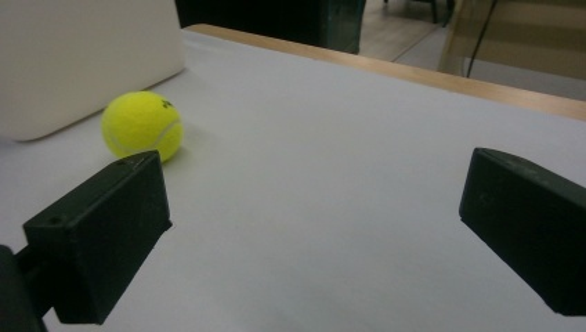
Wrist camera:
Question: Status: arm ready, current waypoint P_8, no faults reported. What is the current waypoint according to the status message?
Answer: The current waypoint is P_8.

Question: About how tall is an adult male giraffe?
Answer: An adult male giraffe is about 5 to 5.5 metres tall.

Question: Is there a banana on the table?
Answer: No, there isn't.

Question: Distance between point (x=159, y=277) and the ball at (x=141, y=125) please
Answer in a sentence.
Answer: The distance of point (x=159, y=277) from the ball at (x=141, y=125) is about 0.121 metres.

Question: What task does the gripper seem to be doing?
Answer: It seems to be approaching a tabletop with its jaws open, perhaps to pick something up.

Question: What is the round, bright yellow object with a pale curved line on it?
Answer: It is a tennis ball.

